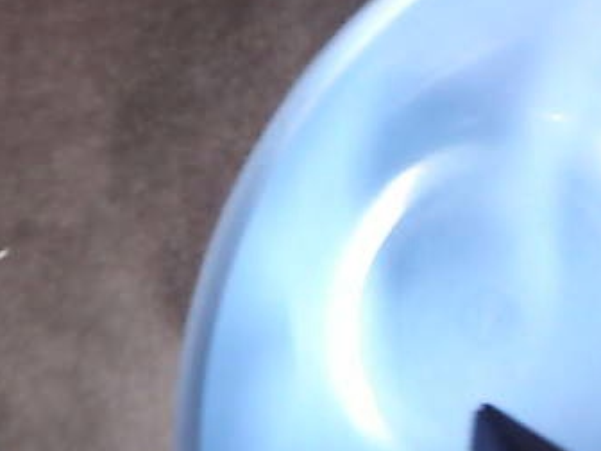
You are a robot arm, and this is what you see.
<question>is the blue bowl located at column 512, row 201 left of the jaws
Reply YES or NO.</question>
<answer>NO</answer>
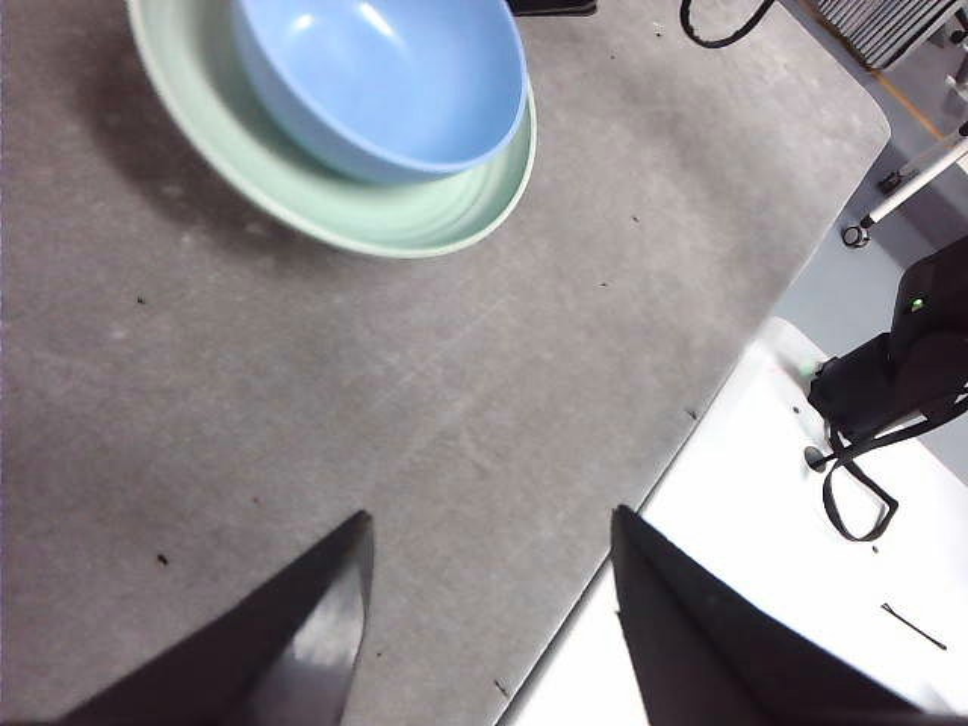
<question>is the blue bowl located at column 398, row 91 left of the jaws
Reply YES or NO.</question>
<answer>YES</answer>
